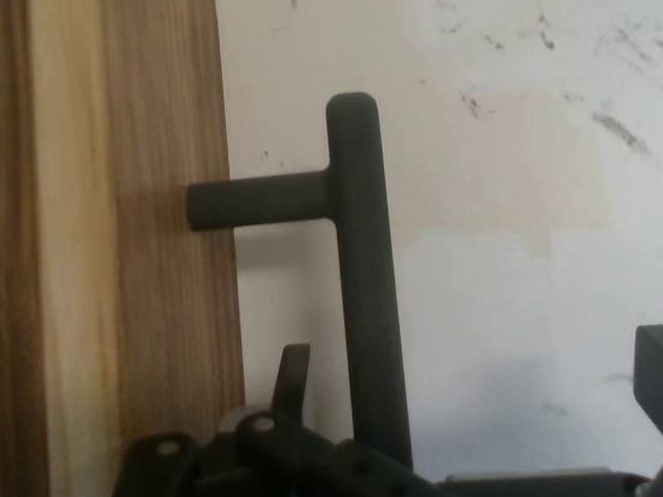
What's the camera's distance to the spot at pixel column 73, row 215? 5.7in
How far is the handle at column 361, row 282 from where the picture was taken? 7.7in
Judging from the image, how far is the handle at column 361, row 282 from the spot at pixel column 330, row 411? 3.2in
